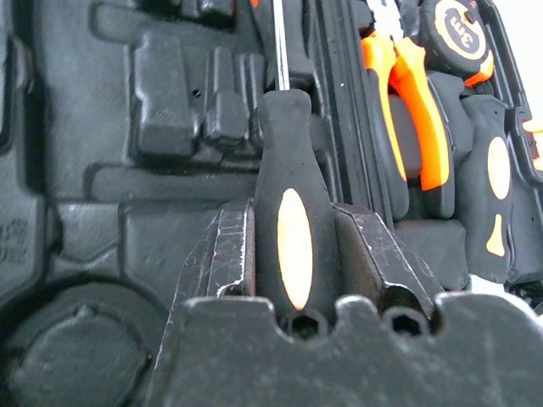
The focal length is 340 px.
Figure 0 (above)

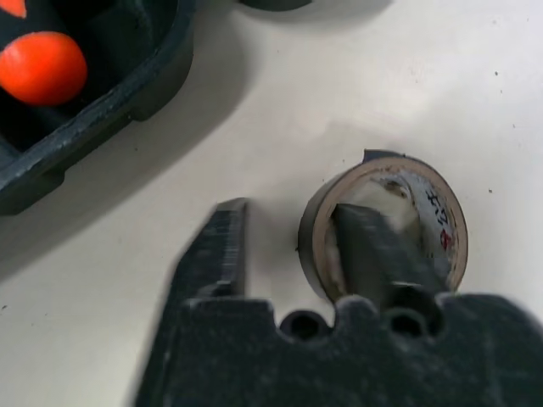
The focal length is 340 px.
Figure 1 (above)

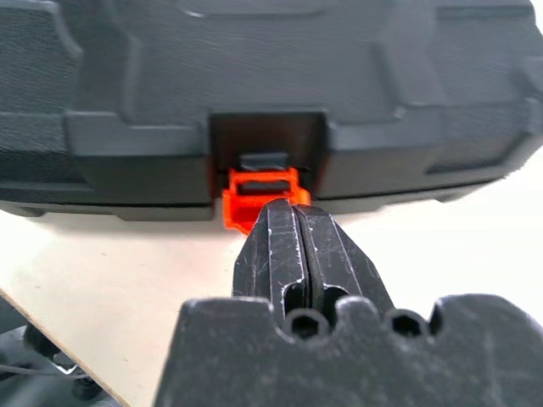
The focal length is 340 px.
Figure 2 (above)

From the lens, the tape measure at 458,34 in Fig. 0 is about 0.191 m away.
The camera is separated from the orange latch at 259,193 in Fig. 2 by 0.100 m.
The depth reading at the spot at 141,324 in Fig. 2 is 0.122 m.
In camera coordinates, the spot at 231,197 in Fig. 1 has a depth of 0.104 m.
